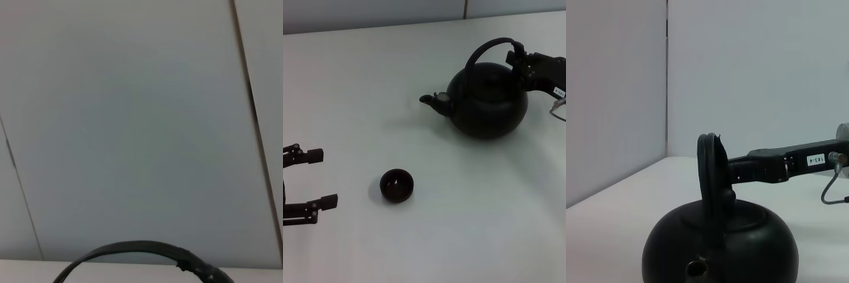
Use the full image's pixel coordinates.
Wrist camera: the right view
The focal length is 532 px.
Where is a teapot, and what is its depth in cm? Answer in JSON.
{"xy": [721, 268], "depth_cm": 40.0}
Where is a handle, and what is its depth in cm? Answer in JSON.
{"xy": [710, 172], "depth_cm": 43.1}
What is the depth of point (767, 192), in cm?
79.2
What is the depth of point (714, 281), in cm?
39.3
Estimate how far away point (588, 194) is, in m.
0.733
